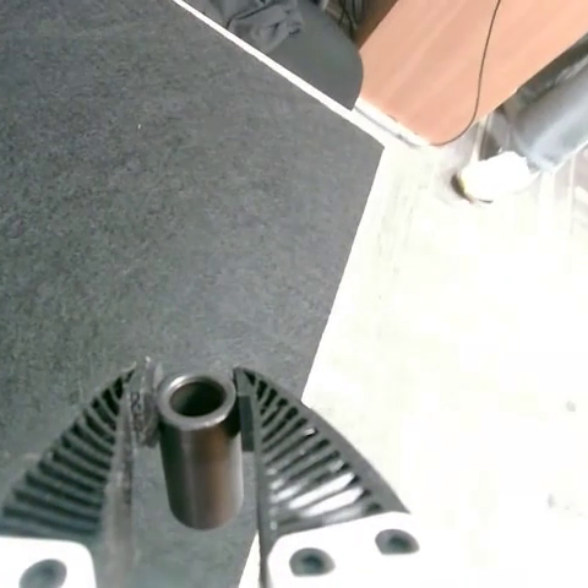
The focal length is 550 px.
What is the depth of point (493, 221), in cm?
138.1
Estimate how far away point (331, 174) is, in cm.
33.5
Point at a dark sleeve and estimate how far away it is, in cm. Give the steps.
Pixel: (200, 453)
Edges: (161, 455), (242, 447)
Size in pixels = sqrt((242 - 161)**2 + (455 - 447)**2) = 81 px
Actual size ~ 1.8 cm
Depth = focal length * actual size / size in pixels = 550 * 1.8 / 81 = 12.2 cm
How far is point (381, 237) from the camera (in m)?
1.22
